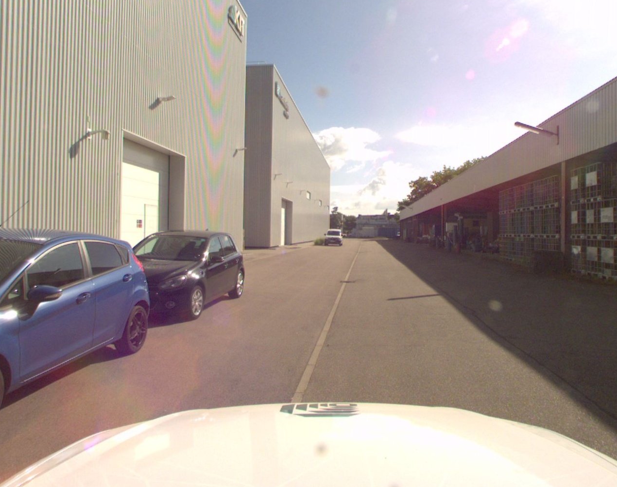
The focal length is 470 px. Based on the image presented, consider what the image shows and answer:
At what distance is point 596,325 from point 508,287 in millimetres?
4915

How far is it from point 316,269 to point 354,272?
5.11ft

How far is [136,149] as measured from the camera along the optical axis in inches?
651

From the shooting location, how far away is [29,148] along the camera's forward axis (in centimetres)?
1039

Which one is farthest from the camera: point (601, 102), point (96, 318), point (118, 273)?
point (601, 102)

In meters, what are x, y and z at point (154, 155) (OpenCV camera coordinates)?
(-5.90, -3.35, 17.96)

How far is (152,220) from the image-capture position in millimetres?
17859

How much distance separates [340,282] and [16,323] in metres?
11.7

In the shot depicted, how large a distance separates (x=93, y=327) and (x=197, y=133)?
16.8m

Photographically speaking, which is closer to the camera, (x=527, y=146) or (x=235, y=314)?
(x=235, y=314)

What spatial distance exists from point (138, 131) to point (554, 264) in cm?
1463

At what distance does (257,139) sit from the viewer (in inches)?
1457

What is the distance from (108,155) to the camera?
13.5m

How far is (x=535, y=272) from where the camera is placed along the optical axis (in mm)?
16198

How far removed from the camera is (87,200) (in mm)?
12579

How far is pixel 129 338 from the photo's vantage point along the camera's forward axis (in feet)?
18.3

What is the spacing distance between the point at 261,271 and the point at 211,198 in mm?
6575

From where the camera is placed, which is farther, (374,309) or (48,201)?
(48,201)

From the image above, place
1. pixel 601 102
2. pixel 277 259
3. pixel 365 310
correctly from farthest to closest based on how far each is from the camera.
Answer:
pixel 277 259 > pixel 601 102 > pixel 365 310

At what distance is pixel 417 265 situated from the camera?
20.2 meters

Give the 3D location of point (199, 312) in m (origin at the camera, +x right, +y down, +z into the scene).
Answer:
(-1.85, 1.16, 8.09)

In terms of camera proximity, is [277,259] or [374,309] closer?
[374,309]

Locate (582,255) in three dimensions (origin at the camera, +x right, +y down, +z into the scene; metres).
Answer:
(8.75, 0.37, 14.96)
